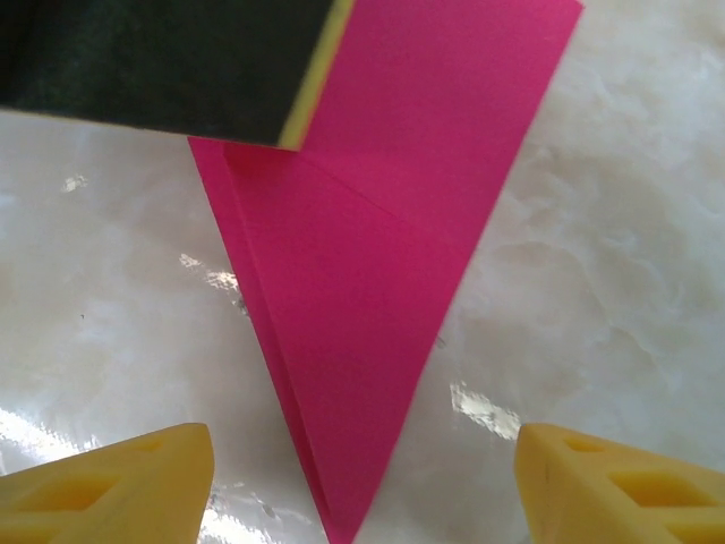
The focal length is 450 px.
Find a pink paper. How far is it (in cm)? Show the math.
Pixel: (351, 232)
Edge pixels: (197, 163), (461, 275)
Size in pixels = sqrt((461 - 197)**2 + (275 - 163)**2) = 287 px
Real size ~ 8.9 cm
Depth = focal length * real size / size in pixels = 450 * 8.9 / 287 = 14.0 cm
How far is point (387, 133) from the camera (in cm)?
14.3
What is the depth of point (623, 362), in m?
0.148
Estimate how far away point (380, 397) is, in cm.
13.6
